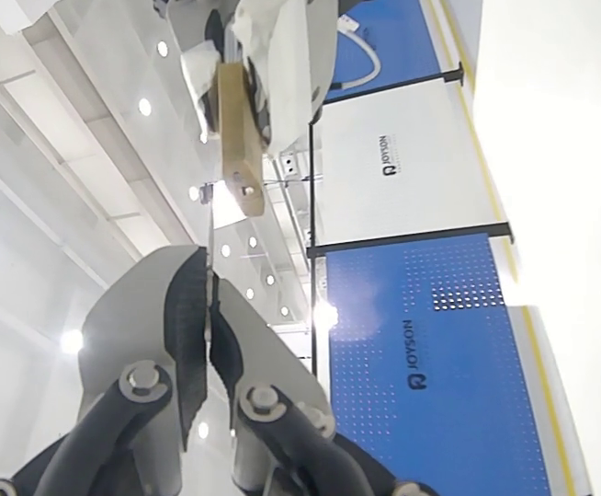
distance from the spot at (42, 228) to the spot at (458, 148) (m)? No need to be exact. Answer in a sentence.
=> I'd say 3.1 m.
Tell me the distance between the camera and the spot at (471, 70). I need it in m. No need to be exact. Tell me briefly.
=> Close to 3.2 m.
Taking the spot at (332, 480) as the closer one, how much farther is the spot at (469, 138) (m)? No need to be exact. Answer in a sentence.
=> The spot at (469, 138) is 3.1 m farther back.
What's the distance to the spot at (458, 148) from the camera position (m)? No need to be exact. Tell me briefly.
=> Around 3.1 m.
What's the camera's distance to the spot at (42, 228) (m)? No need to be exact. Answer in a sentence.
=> The depth is 3.2 m.
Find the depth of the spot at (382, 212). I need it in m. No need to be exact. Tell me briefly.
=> 2.9 m, roughly.
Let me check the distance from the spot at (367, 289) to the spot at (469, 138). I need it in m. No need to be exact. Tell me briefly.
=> About 1.3 m apart.
